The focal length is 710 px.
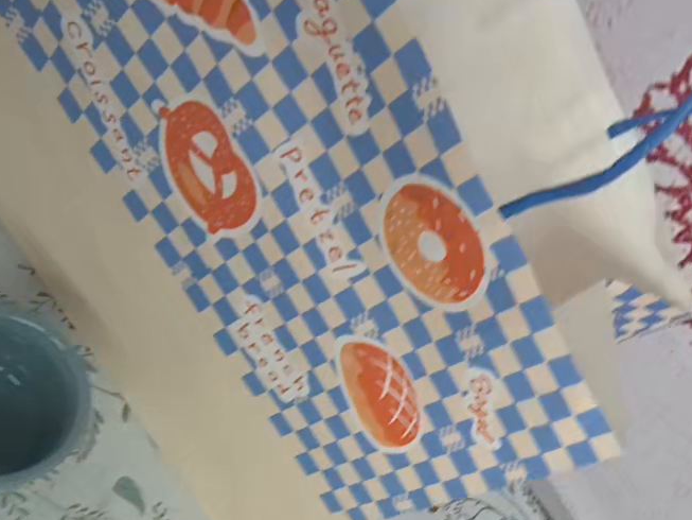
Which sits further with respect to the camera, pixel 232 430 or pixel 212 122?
pixel 232 430

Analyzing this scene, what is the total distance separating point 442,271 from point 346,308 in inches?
2.14

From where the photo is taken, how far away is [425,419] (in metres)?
0.317

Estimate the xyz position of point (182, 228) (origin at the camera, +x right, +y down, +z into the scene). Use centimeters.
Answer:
(-7.1, -1.0, 36.0)

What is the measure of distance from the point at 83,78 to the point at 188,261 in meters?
0.083

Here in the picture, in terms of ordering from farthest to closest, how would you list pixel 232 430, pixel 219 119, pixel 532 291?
1. pixel 232 430
2. pixel 219 119
3. pixel 532 291

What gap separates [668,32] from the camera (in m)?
0.421

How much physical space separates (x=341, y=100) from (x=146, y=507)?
26.8 cm

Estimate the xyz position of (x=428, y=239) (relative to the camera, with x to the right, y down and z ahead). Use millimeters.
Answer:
(33, -7, 282)

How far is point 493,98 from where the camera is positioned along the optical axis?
13.96 inches

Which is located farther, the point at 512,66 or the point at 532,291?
the point at 512,66

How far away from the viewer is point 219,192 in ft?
1.109

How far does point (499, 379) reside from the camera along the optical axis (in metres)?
0.283

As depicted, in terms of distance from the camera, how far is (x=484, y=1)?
35.0cm

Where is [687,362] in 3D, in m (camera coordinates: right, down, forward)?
(0.269, 0.074, 0.519)

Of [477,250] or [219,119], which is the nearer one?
[477,250]

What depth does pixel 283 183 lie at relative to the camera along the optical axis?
0.315m

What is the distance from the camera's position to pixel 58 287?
1.441 ft

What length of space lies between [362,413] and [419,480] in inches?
1.58

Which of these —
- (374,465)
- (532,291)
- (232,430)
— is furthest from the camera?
(232,430)

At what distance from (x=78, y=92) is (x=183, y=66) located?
66 millimetres

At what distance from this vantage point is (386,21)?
0.263 meters

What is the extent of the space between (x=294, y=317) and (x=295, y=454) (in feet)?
0.258
